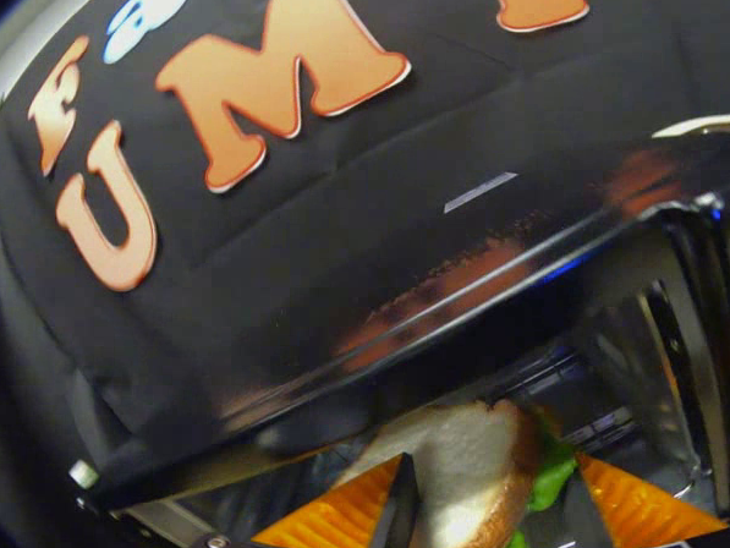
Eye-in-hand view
the point at (475, 28) depth estimate	42.7 cm
depth of the point at (308, 15)	46.1 cm
the point at (306, 111) camera range	50.2 cm
the point at (289, 187) → the point at (718, 40) length	71.8 cm
the point at (718, 40) depth (from camera)	33.3 cm
distance from camera to the point at (350, 105)	48.9 cm
the point at (289, 187) depth from viewpoint	53.6 cm
